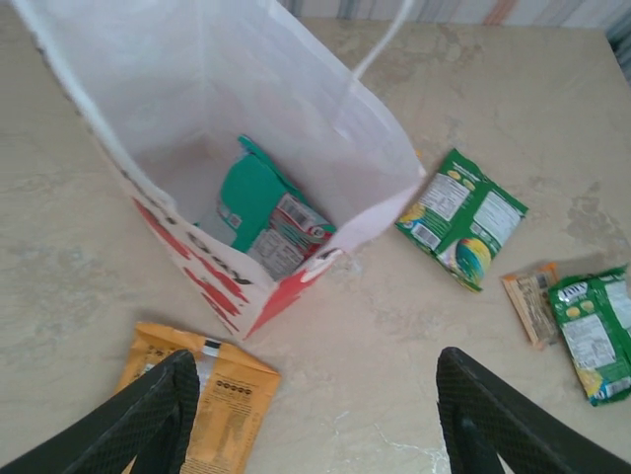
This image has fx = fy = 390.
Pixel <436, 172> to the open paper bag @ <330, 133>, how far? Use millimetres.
300
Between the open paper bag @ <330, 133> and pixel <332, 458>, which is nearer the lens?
open paper bag @ <330, 133>
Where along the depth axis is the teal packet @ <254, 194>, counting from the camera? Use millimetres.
377
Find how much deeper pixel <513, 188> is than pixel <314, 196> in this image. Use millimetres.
197
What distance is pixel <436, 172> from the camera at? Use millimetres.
543
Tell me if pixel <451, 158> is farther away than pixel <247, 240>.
yes
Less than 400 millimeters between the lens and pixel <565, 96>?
no
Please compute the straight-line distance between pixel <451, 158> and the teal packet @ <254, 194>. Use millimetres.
304
